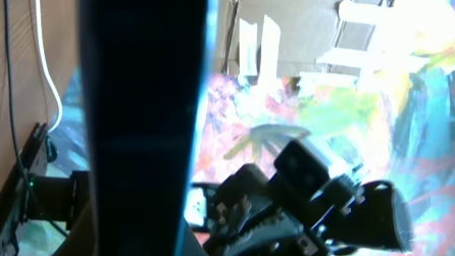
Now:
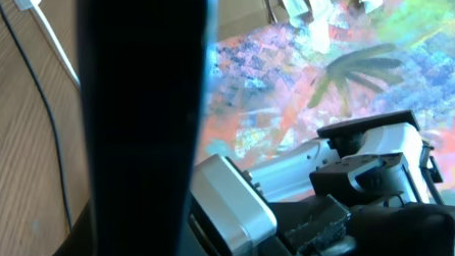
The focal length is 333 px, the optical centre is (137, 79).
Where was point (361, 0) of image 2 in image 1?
[298, 84]
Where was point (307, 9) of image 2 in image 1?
[255, 73]
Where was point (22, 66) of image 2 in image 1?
[2, 13]
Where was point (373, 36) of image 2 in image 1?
[296, 117]
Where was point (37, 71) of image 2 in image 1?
[11, 24]
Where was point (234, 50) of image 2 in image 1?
hidden
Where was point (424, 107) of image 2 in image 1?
hidden
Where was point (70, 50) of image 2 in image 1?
[44, 19]
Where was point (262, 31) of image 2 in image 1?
[213, 76]
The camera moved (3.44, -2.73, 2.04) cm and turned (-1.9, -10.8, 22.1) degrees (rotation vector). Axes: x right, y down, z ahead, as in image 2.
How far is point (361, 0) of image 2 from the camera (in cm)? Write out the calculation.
In image 1: (298, 84)
Lens distortion: small
With the camera's turn undone = (298, 84) rotated by (1.9, 10.8, -22.1) degrees = (369, -8)
Shift in x = 369 - 361 = 8 px, too small to triangulate
Estimated depth ≈ 89.3 cm
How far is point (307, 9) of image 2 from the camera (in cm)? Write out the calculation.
In image 1: (255, 73)
Lens distortion: small
With the camera's turn undone = (255, 73) rotated by (1.9, 10.8, -22.1) degrees = (316, 0)
Shift in x = 316 - 307 = 9 px, too small to triangulate
Estimated depth ≈ 90.3 cm
